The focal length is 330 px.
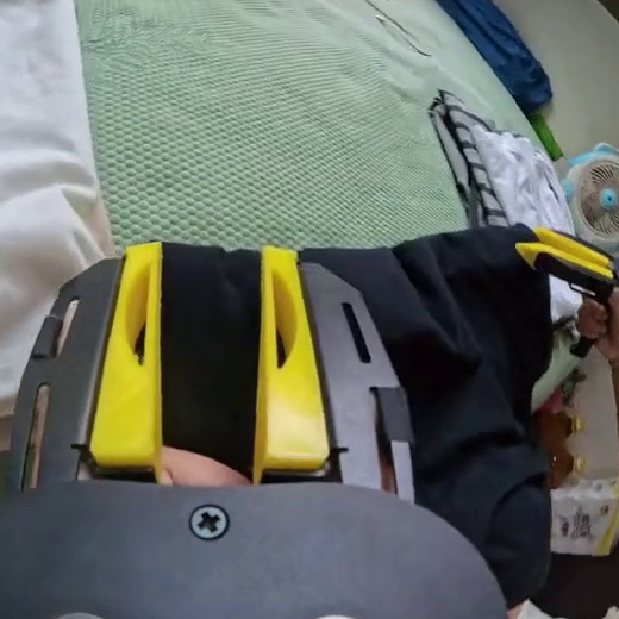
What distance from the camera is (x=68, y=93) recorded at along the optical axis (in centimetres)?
13.6

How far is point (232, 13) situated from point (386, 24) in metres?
0.55

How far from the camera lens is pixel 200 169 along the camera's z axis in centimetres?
25.3

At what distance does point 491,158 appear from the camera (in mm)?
515

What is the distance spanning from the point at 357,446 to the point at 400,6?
4.251 ft

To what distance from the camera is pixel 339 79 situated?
42.4cm

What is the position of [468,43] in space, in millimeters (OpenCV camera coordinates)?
(831, -1155, 1188)

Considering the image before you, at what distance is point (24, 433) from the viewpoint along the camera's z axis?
5.3cm

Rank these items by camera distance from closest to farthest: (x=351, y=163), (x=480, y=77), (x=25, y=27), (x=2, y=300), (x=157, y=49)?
(x=2, y=300)
(x=25, y=27)
(x=157, y=49)
(x=351, y=163)
(x=480, y=77)

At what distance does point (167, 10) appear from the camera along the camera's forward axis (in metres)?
0.28

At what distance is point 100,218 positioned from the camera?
150 millimetres

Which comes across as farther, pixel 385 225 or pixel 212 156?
pixel 385 225

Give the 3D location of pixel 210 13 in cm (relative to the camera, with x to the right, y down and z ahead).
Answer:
(-10.5, -38.5, 31.4)

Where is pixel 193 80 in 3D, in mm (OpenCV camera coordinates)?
(-106, -232, 272)

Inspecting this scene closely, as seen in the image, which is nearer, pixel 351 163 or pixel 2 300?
pixel 2 300

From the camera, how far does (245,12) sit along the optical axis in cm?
35.4

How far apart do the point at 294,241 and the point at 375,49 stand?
0.52m

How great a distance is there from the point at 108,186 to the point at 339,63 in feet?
1.41

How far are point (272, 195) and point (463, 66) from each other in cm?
109.3

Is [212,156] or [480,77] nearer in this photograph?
[212,156]

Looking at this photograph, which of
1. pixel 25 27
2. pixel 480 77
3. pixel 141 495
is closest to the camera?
pixel 141 495

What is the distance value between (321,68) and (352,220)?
0.25 meters

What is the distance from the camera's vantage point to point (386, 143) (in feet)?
1.44
